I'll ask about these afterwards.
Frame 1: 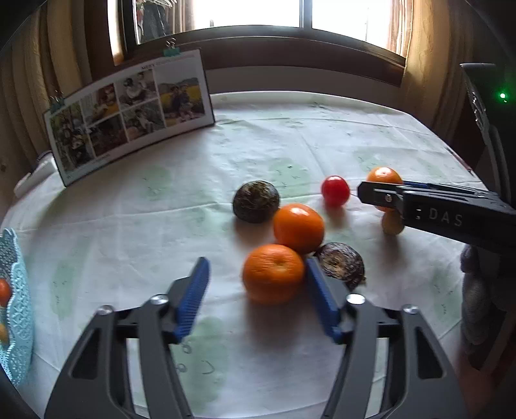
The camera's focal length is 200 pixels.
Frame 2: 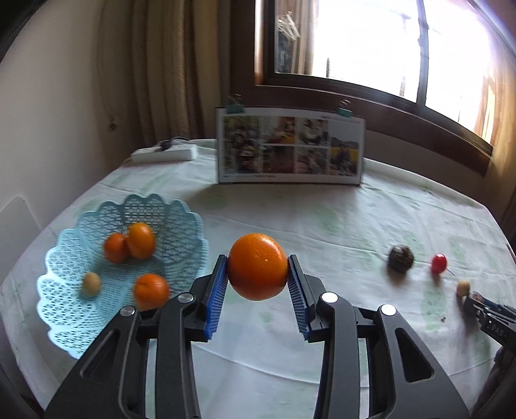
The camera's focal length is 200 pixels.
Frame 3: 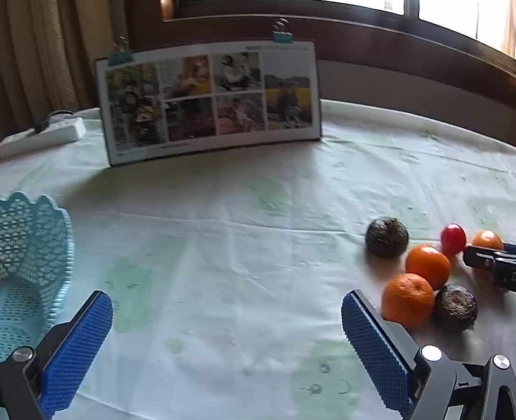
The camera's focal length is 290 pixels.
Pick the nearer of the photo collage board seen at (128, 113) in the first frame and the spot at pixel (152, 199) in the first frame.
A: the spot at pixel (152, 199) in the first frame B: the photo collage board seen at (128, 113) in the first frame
A

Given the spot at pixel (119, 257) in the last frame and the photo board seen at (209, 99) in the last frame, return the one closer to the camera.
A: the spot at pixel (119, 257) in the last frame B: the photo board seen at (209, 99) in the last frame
A

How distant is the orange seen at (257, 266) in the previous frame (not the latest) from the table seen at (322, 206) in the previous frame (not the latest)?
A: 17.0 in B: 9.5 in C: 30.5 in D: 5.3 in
B

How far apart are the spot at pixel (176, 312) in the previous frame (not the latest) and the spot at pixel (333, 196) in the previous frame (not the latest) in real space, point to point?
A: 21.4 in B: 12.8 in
B

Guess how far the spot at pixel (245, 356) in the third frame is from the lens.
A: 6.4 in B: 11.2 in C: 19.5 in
A

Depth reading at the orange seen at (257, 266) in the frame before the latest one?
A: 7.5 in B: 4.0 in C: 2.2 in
B

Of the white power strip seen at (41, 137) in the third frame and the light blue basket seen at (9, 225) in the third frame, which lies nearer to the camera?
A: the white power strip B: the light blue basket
B

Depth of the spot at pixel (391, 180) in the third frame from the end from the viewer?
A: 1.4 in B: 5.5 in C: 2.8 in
B

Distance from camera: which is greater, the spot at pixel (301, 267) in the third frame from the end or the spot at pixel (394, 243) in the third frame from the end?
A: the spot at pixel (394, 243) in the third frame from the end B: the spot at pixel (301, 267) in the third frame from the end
A

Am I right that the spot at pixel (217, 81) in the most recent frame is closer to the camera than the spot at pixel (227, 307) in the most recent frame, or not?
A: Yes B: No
B

